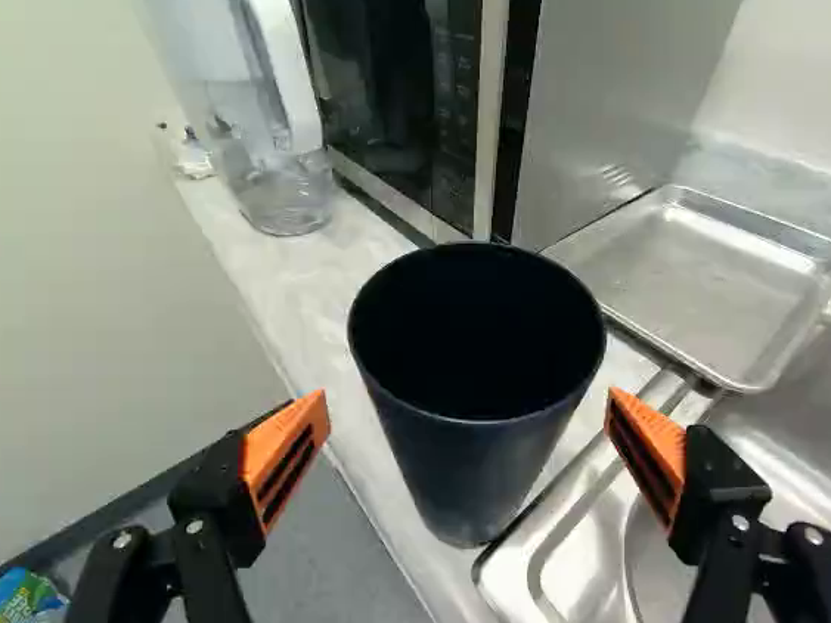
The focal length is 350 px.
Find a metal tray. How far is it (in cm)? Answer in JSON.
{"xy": [723, 285], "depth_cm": 39.6}
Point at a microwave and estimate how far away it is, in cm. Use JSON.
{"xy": [507, 93], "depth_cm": 24.4}
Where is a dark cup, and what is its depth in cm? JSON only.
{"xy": [477, 337], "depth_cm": 19.4}
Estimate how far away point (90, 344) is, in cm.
76.3
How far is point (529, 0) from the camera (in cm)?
21.1
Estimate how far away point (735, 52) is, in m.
0.446
